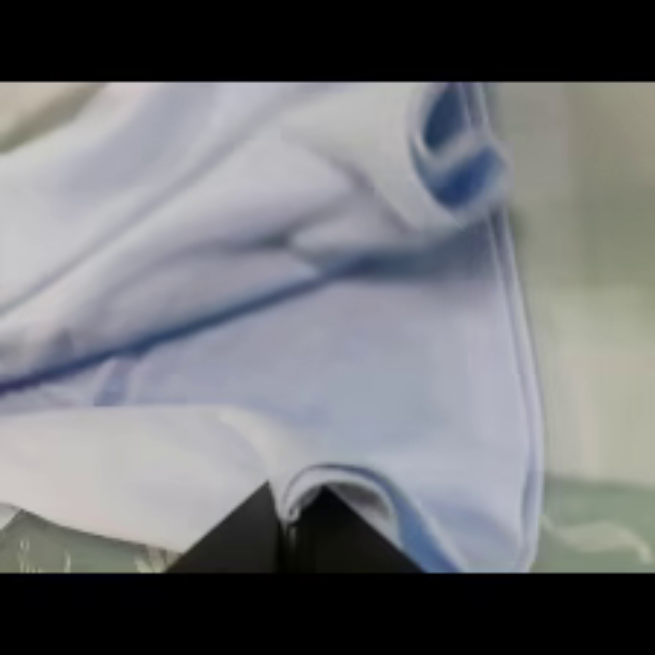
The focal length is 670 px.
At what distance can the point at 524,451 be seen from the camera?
23.1 centimetres

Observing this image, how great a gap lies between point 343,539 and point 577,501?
0.113 meters

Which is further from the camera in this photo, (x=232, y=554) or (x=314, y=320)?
(x=314, y=320)

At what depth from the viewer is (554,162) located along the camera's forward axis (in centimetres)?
19.6

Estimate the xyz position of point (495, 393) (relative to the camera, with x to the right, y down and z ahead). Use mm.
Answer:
(74, 10, 234)

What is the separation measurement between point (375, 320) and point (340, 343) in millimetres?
18

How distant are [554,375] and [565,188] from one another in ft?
0.193

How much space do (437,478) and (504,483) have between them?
24 mm

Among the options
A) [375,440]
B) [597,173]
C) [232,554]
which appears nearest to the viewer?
[232,554]

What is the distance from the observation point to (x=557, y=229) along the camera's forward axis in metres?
0.201

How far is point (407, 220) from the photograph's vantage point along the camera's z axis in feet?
0.765

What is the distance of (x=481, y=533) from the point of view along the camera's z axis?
0.245 metres

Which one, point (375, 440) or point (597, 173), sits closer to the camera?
point (597, 173)

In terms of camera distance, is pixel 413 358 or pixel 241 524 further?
pixel 413 358

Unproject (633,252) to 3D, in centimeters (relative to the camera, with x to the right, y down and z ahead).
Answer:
(9.8, -3.1, 18.9)

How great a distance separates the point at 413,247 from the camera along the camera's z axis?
23.7 cm

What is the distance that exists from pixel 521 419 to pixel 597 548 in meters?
0.048

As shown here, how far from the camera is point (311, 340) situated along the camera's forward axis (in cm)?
27.1

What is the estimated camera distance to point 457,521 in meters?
0.247

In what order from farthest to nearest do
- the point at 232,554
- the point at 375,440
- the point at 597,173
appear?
the point at 375,440
the point at 597,173
the point at 232,554

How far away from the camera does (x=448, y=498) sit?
9.71 inches

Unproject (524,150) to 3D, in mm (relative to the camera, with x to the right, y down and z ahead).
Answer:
(72, -64, 202)

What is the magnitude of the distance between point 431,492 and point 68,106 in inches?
9.68
